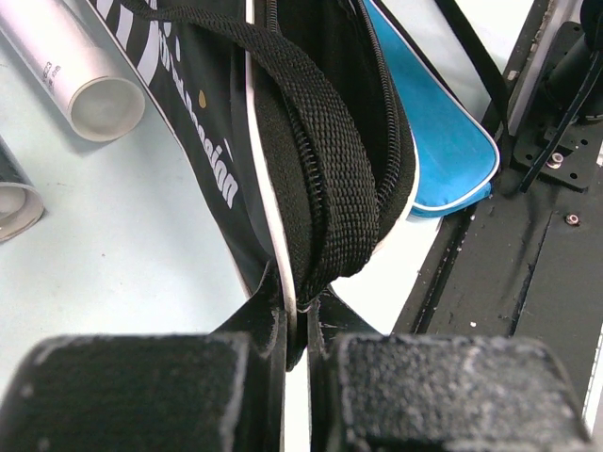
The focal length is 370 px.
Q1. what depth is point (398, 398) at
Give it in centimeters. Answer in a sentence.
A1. The camera is separated from point (398, 398) by 3.1 centimeters.

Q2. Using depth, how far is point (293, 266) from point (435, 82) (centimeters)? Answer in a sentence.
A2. The direct distance between point (293, 266) and point (435, 82) works out to 31.9 centimeters.

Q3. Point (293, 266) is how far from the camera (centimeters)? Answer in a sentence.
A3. From where the picture was taken, point (293, 266) is about 9.9 centimeters away.

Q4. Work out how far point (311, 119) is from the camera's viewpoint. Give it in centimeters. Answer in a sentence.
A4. The estimated depth of point (311, 119) from the camera is 9.8 centimeters.

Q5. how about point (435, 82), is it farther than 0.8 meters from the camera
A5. No

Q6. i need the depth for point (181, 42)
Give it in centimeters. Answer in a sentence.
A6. Along the camera's viewing axis, point (181, 42) is 16.4 centimeters out.

